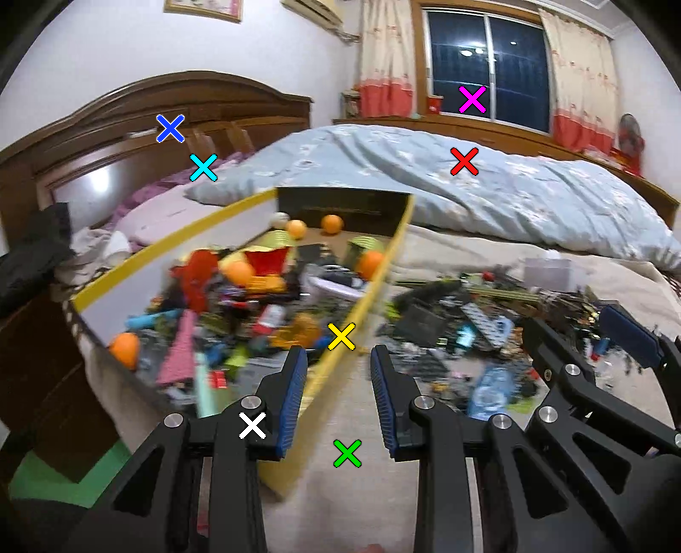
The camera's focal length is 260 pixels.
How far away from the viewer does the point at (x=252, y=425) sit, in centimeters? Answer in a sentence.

Measured from the camera, the point at (x=252, y=425) is 7 centimeters away.

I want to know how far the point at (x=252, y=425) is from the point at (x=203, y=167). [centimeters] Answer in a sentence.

The straight-line distance between the point at (x=252, y=425) and the point at (x=203, y=167) is 113 centimeters.

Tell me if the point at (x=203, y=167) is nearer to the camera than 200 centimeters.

yes

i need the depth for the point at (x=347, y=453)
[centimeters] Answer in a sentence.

The distance from the camera to the point at (x=347, y=453) is 17 centimeters.

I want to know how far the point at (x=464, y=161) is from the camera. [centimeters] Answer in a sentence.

The distance from the camera to the point at (x=464, y=161) is 62 centimeters.

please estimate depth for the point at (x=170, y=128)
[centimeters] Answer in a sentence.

The camera is separated from the point at (x=170, y=128) by 81 centimeters.

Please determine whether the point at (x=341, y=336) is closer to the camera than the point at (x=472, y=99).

yes

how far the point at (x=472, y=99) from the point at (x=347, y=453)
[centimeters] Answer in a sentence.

Measured in 3D, the distance from the point at (x=472, y=99) to the point at (x=347, y=453) is 301 centimeters.

